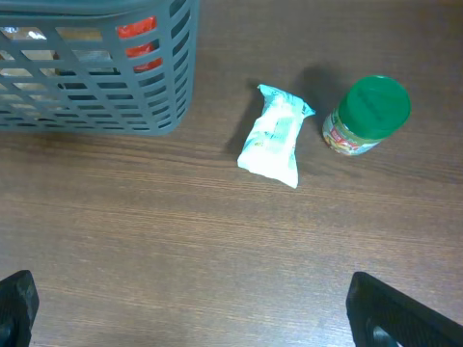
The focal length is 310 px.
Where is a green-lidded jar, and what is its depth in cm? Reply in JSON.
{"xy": [370, 115], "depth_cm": 32.7}
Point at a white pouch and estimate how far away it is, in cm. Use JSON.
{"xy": [267, 158], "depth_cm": 36.9}
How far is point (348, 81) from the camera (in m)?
0.432
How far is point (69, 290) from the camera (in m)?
0.378
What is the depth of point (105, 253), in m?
0.387
